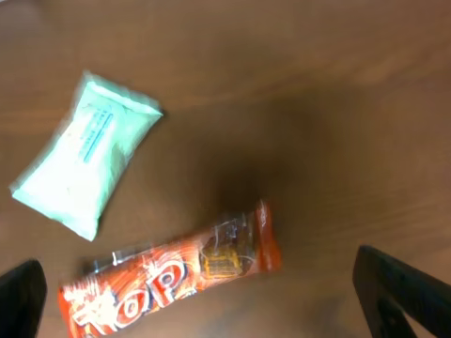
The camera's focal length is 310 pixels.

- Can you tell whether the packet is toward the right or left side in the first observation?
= left
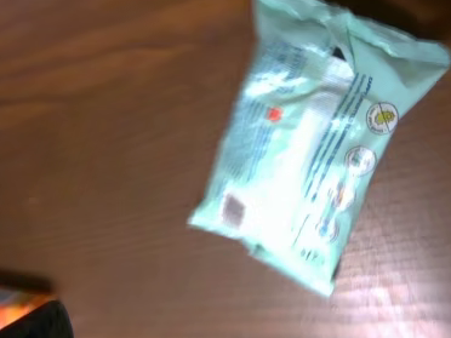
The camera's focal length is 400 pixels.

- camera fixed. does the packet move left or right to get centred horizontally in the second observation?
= left
